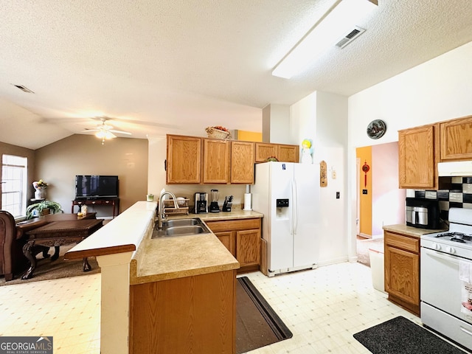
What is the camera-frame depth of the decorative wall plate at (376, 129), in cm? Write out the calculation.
Edges: (376, 119), (376, 139)
Actual span across the line of sight: about 31.4 cm
Span in the image = 139 - 119 = 20 px
Focal length: about 190 px
Distance = focal length * actual span / span in the image = 190 * 31.4 / 20 = 298.3 cm
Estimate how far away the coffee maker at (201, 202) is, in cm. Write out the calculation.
Edges: (200, 192), (200, 213)
Actual span across the line of sight: about 35.8 cm
Span in the image = 213 - 192 = 21 px
Distance = focal length * actual span / span in the image = 190 * 35.8 / 21 = 323.9 cm
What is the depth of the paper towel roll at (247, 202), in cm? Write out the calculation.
Edges: (247, 193), (247, 210)
Actual span across the line of sight: about 32.3 cm
Span in the image = 210 - 193 = 17 px
Distance = focal length * actual span / span in the image = 190 * 32.3 / 17 = 361.0 cm
